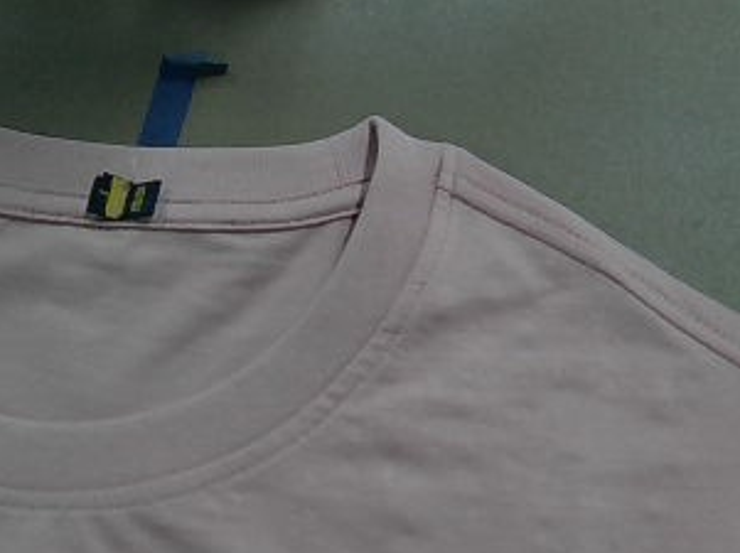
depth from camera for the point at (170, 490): 9.6 inches.
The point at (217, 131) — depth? 11.2 inches.
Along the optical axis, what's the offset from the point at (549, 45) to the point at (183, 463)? -2.1 inches.
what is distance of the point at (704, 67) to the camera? 11.8 inches.
